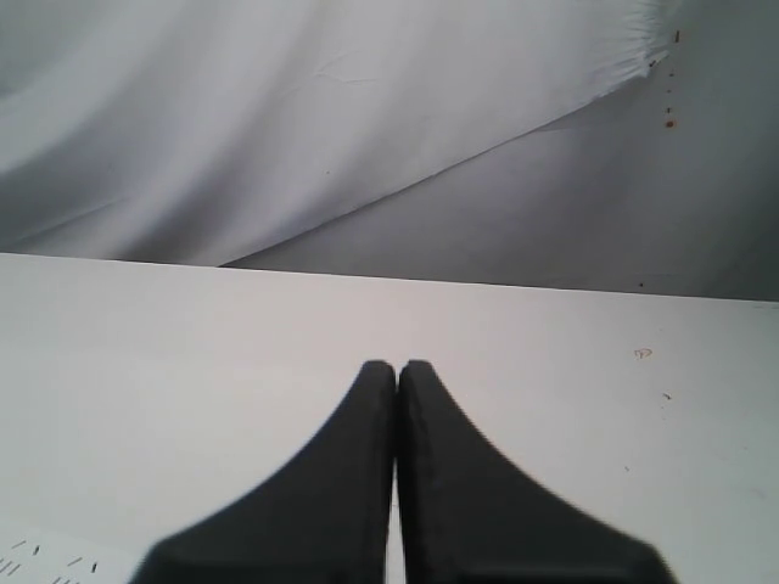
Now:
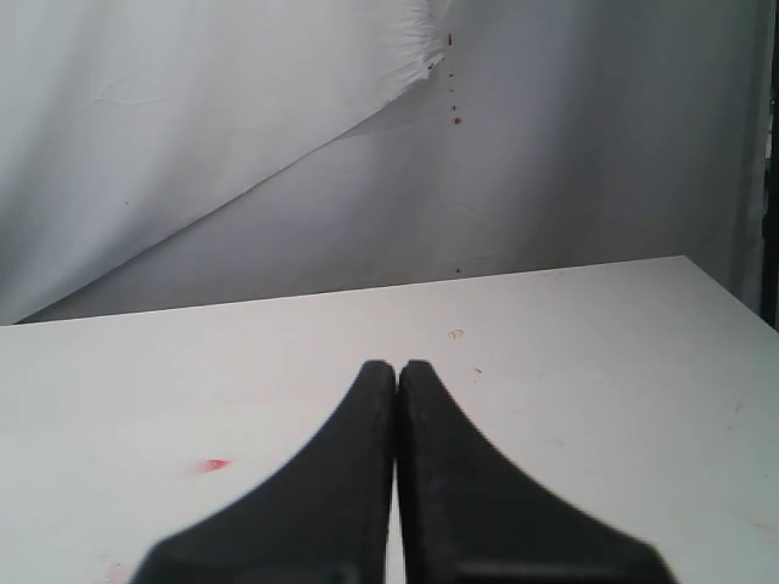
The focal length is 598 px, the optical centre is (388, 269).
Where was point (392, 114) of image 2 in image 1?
[598, 112]
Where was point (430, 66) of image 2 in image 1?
[651, 63]
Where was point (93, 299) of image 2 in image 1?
[284, 256]
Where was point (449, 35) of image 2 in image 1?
[677, 32]
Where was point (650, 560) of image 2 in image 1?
on the gripper
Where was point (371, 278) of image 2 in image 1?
[545, 278]
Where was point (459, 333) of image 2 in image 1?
[647, 353]
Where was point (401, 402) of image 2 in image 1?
on the gripper
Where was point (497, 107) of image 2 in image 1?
[720, 114]
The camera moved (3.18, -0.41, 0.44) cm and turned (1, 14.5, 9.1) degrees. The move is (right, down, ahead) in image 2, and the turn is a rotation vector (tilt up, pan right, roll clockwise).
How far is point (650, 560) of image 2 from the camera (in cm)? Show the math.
In image 1: it moves with the camera, so can't triangulate
Depth: about 5.4 cm
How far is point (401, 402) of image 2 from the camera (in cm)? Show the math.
In image 1: it moves with the camera, so can't triangulate
Depth: about 10.0 cm
